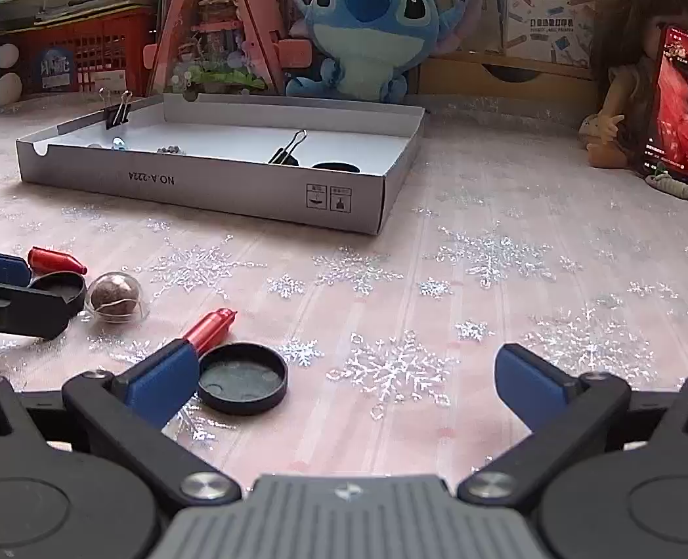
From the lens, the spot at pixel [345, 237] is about 27.8 centimetres away.
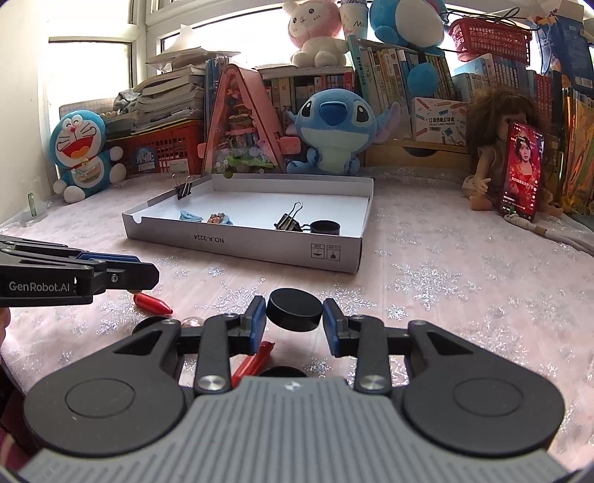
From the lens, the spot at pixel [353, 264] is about 23.7 centimetres away.
